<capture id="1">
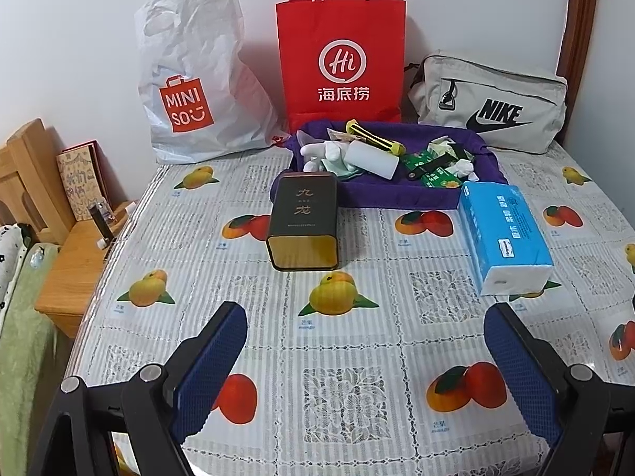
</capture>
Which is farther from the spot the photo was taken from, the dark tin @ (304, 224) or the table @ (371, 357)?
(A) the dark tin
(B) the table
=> (A) the dark tin
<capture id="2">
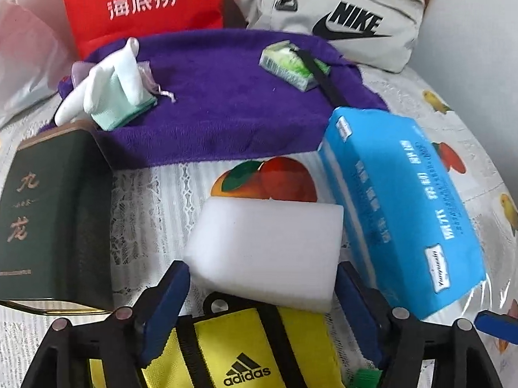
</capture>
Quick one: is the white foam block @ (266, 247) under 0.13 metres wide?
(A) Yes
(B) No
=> (A) Yes
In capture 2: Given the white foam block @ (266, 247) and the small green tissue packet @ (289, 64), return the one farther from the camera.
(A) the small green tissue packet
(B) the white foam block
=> (A) the small green tissue packet
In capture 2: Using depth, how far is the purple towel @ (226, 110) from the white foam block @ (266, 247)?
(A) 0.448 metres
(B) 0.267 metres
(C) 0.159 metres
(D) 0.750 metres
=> (C) 0.159 metres
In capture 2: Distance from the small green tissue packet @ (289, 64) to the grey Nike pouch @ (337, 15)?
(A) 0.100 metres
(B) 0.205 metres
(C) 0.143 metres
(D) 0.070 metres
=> (C) 0.143 metres
